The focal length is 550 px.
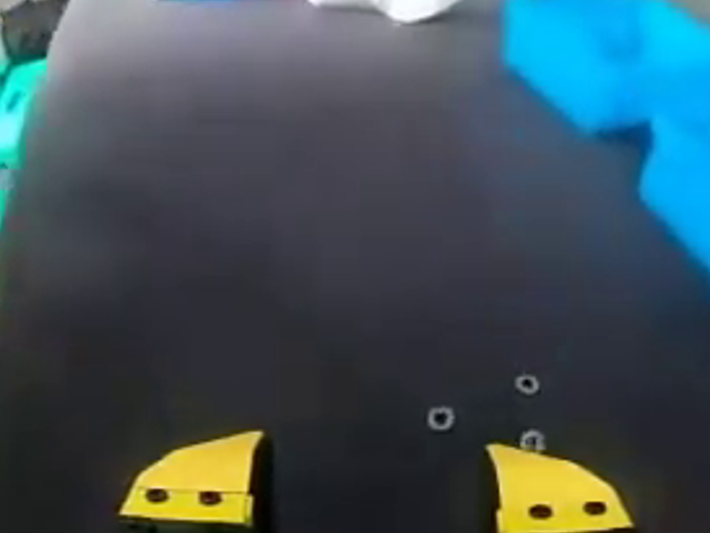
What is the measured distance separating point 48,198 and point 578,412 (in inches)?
11.35

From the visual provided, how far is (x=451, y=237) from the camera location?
0.265 m

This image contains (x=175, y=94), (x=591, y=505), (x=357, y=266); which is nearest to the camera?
(x=591, y=505)

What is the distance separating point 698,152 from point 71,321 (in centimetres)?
31.5

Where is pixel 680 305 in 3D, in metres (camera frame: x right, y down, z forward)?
(0.157, 0.024, 0.236)

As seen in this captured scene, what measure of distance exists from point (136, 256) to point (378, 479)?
0.502 feet

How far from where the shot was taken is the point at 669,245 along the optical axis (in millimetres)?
262

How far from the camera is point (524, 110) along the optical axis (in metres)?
0.346

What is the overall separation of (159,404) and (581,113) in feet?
0.990

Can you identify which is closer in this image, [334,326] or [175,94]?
[334,326]

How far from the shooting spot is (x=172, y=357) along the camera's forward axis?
0.217 metres

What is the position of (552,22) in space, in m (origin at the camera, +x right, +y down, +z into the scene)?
(0.136, -0.166, 0.335)

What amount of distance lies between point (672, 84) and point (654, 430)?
0.258 metres

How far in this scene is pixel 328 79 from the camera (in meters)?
0.365

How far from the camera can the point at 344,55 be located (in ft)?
1.273

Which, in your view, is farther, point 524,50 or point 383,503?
point 524,50

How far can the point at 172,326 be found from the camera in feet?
0.746

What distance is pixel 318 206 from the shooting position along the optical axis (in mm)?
279

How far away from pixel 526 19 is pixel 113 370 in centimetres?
34.2

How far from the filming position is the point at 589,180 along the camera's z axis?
0.298 m

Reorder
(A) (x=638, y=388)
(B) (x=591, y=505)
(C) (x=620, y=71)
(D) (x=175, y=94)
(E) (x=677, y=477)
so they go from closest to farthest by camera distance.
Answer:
(B) (x=591, y=505)
(E) (x=677, y=477)
(A) (x=638, y=388)
(C) (x=620, y=71)
(D) (x=175, y=94)

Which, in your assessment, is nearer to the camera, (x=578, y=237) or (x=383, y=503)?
(x=383, y=503)

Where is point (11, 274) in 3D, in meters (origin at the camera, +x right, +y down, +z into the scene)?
(-0.174, 0.010, 0.241)
